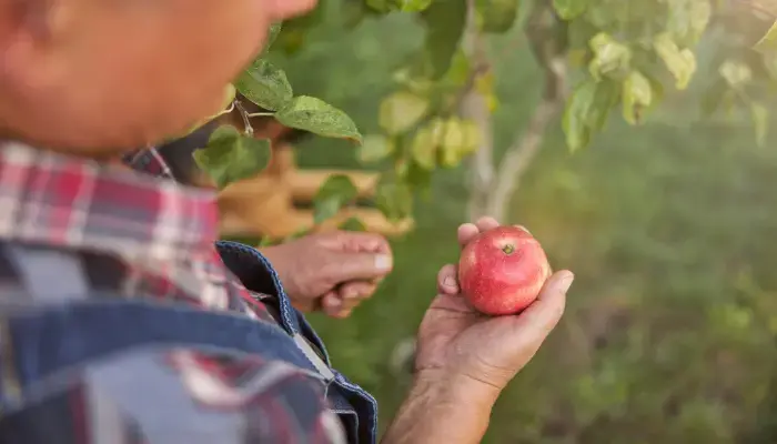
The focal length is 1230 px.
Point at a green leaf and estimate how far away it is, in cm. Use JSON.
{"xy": [318, 119], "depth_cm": 95.8}
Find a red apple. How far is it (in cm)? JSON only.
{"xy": [503, 271], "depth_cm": 98.0}
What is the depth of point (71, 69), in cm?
63.9
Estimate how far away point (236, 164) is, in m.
1.005
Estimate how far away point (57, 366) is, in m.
0.637
